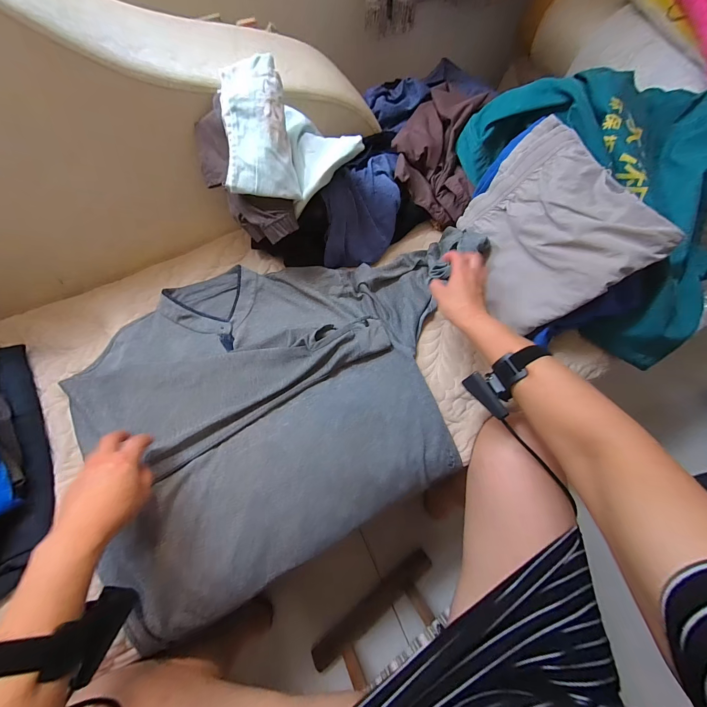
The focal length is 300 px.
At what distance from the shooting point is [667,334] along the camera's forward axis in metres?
0.506

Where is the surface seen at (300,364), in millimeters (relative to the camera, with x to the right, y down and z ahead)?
(-88, 19, 508)

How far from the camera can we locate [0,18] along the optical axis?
0.336m

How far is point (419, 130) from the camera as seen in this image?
1.979 ft

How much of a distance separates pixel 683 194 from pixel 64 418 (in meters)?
1.102

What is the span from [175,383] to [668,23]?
1163 millimetres

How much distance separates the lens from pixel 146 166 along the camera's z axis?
0.498 meters

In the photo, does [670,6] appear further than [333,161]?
Yes

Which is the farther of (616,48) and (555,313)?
(616,48)

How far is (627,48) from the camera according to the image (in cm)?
66.5

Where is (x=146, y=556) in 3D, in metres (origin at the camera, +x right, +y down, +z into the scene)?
(-0.272, 0.266, 0.398)

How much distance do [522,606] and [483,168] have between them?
692 mm

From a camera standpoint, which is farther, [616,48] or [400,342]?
[616,48]

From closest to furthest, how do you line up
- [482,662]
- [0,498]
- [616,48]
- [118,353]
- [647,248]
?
[482,662], [0,498], [647,248], [118,353], [616,48]

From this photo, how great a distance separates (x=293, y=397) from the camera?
0.487 m

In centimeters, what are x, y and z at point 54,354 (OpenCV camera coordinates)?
(-50.7, 0.2, 51.4)

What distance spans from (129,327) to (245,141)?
0.356 metres

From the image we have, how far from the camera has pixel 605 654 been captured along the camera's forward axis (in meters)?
0.375

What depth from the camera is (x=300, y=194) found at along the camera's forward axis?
0.484 meters

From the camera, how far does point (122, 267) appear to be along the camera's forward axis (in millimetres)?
599

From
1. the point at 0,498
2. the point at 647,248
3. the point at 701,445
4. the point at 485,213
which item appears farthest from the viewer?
the point at 701,445

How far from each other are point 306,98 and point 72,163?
0.383 meters

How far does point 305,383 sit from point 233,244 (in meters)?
0.359
